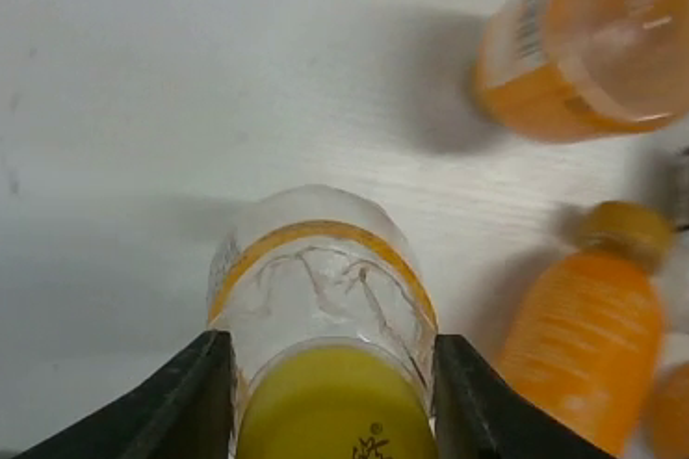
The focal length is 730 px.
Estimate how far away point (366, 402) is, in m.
0.113
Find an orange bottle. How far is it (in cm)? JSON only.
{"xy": [585, 335], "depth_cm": 28.7}
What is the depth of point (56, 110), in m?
0.300
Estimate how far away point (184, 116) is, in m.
0.310
